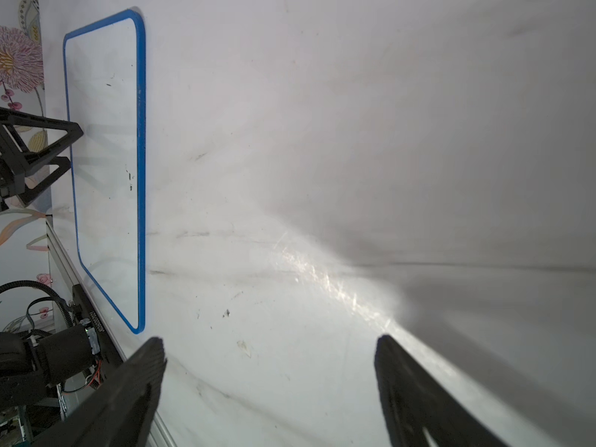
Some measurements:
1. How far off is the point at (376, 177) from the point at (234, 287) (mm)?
~113 mm
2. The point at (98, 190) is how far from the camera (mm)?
~280 mm
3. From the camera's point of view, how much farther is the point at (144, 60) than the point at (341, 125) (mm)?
~75 mm
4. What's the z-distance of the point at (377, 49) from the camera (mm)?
~102 mm
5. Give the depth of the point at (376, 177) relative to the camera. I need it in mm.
~111 mm
